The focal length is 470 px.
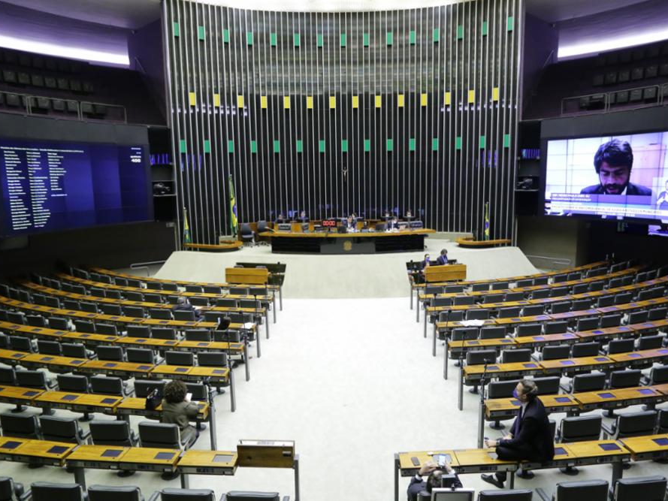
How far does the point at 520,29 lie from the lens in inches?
727

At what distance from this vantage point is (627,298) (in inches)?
400

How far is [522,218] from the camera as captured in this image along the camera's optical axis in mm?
19886

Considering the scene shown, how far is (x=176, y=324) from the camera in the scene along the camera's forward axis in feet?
30.3

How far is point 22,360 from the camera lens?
7514 millimetres

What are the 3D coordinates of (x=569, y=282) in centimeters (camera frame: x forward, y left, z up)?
(1239, -622, -83)

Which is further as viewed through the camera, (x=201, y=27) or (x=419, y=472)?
(x=201, y=27)

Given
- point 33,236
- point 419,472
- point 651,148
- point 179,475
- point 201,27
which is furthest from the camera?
point 201,27

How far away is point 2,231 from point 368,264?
10.3m

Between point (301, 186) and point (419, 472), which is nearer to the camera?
point (419, 472)

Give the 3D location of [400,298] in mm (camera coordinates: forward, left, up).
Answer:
(13810, -1940, -1409)

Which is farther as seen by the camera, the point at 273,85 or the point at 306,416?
the point at 273,85

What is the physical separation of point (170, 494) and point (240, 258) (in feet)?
40.0

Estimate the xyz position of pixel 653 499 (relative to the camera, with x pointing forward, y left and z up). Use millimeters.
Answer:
(4024, -2753, -2144)

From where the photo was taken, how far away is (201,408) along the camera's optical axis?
5.78m

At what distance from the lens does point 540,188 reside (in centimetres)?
1688

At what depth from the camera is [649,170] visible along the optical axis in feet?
43.9

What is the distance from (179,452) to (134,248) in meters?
16.0

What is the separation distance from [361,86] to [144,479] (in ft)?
61.0

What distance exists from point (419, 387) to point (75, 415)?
5251mm

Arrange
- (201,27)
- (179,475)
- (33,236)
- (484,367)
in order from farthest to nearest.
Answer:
(201,27) > (33,236) > (484,367) > (179,475)

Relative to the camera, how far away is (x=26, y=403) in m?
6.17

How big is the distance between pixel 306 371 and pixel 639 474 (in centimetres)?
509
